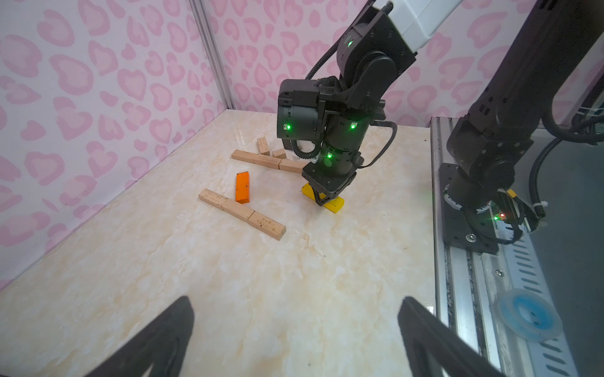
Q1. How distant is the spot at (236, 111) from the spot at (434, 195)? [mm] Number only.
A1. 700

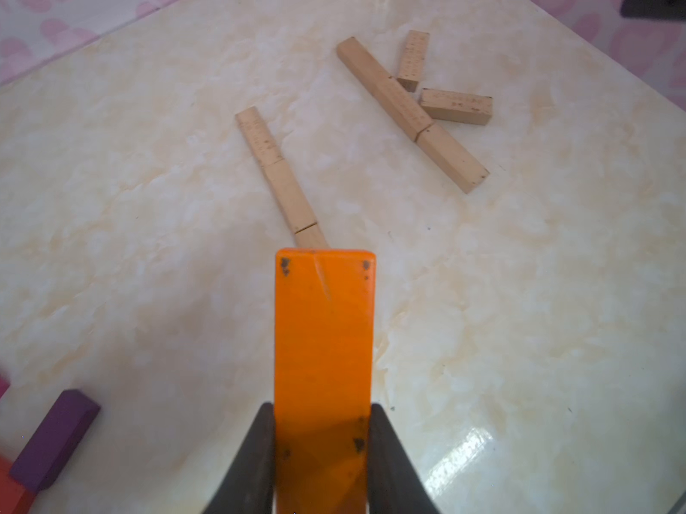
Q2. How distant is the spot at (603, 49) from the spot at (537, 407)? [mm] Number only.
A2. 465

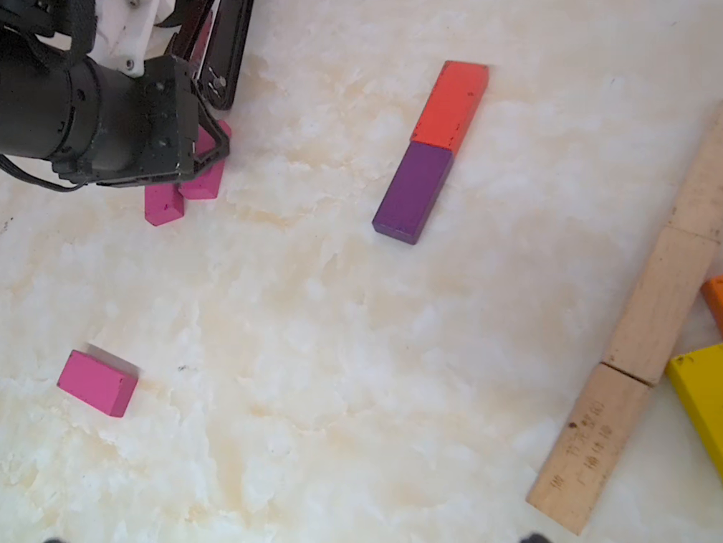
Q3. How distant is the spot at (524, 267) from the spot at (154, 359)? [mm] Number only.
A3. 260

